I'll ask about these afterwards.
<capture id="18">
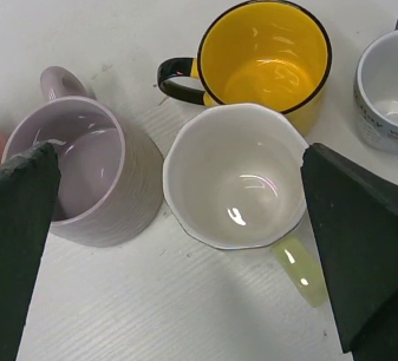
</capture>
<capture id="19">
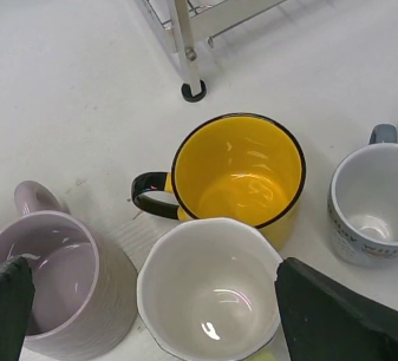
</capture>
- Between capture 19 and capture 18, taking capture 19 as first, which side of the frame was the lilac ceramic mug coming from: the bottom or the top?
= the bottom
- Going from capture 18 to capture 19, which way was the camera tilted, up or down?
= up
